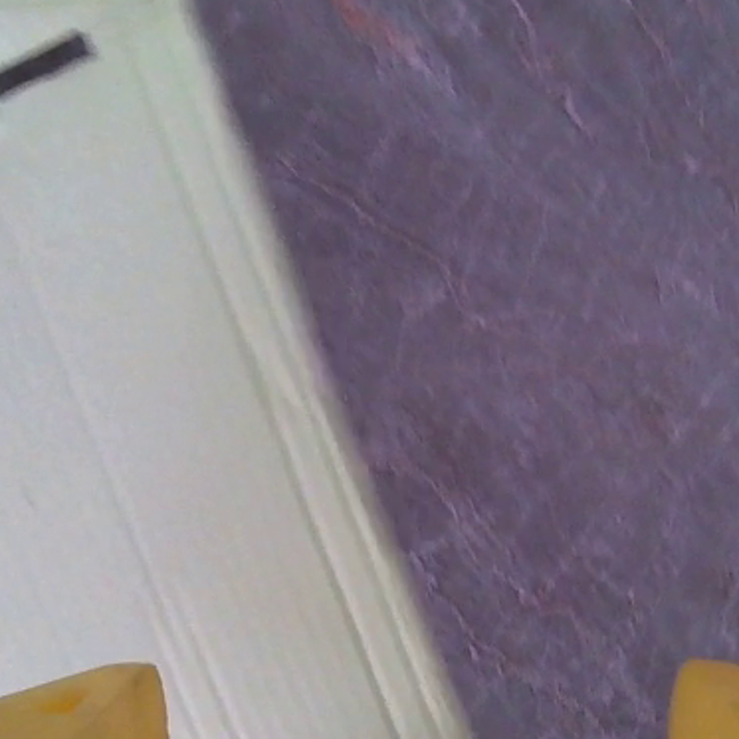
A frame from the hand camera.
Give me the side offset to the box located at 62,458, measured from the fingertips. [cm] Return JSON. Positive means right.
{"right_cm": -7.0}
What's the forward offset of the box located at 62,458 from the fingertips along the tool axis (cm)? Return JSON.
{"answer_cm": 6.3}
